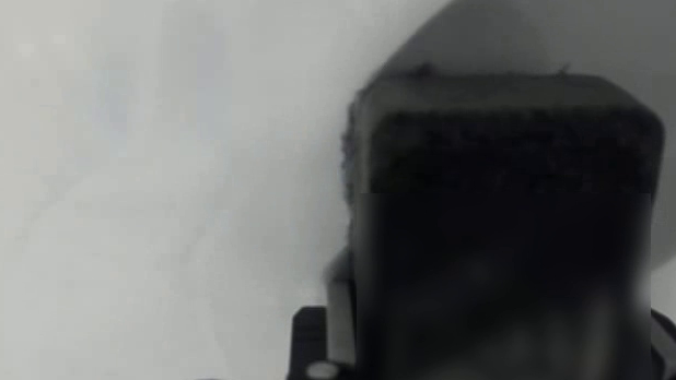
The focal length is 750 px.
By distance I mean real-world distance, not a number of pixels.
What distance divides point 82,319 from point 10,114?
45 millimetres

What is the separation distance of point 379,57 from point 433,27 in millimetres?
12

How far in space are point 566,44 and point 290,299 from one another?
0.077 meters

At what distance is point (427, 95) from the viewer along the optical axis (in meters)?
0.132

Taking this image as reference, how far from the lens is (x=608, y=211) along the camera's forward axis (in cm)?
12.6

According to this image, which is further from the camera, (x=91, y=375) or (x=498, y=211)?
(x=91, y=375)

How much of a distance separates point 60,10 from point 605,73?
106 millimetres

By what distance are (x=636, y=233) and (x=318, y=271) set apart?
0.213ft

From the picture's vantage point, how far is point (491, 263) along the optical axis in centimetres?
12.6

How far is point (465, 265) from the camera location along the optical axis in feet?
0.414

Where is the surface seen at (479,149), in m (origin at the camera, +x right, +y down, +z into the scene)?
(0.023, -0.007, 0.122)

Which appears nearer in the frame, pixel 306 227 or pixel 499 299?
pixel 499 299

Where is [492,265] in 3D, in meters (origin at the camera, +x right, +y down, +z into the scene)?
(0.026, 0.013, 0.126)

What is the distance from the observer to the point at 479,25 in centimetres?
14.8

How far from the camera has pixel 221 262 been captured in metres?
0.156

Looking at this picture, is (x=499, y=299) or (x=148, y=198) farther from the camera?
(x=148, y=198)

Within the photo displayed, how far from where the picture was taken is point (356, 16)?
14.4 centimetres

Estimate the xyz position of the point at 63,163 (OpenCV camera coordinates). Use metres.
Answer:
(-0.053, -0.005, 0.144)

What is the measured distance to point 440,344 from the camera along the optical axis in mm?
128

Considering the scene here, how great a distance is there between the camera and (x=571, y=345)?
12.8 cm

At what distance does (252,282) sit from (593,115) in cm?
7.7
